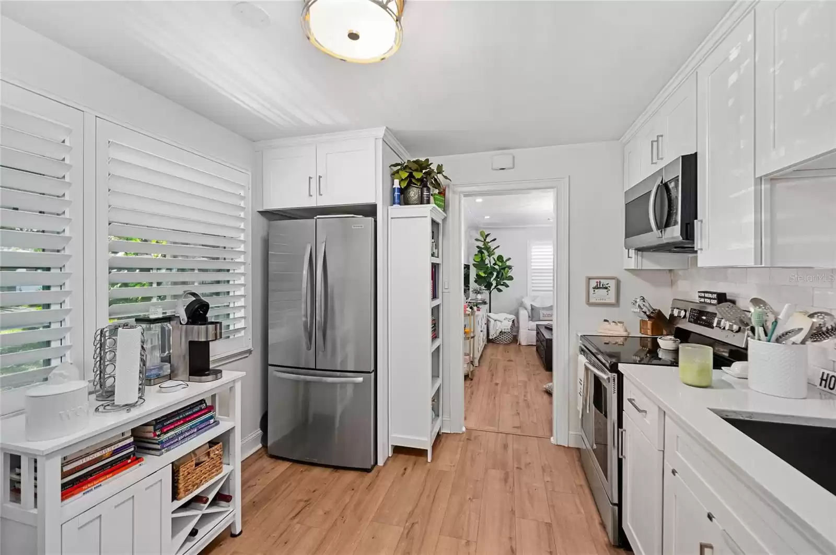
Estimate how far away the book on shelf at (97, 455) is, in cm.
136.8
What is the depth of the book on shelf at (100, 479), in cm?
134.9
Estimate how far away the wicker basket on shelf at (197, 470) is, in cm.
173.7
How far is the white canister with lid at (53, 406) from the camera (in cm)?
122.9
